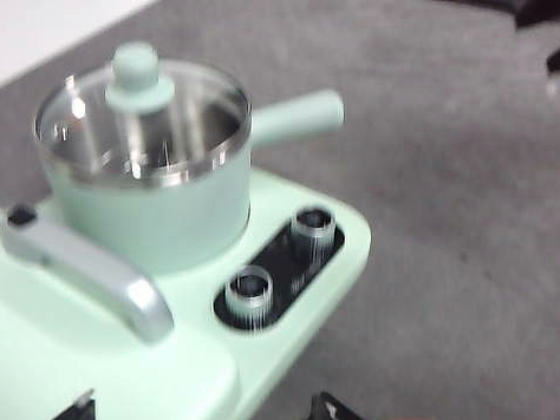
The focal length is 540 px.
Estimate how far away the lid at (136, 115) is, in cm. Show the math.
Physical size: about 15.6 cm
Endpoints: (37, 115), (248, 115)
Size in pixels = 248 - 37 = 211 px
Depth = focal length * physical size / size in pixels = 540 * 15.6 / 211 = 39.9 cm
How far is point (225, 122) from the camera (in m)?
0.431
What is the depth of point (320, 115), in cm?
43.1
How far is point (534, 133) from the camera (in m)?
0.590
